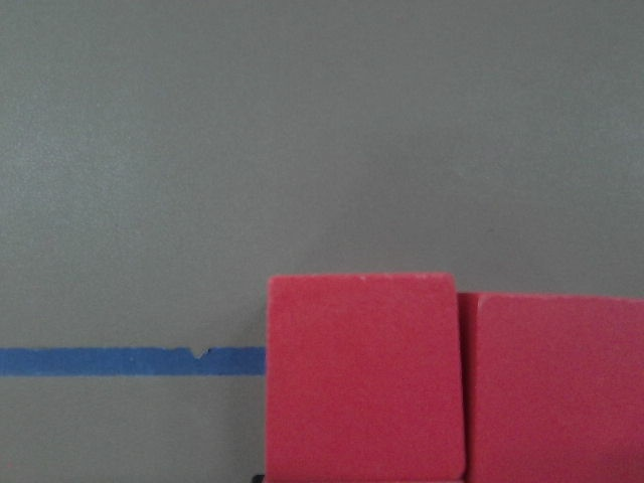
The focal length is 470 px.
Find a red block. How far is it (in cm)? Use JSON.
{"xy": [365, 397], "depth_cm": 11.8}
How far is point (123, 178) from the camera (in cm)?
17.6
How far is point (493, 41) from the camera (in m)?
0.182
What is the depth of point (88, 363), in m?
0.168
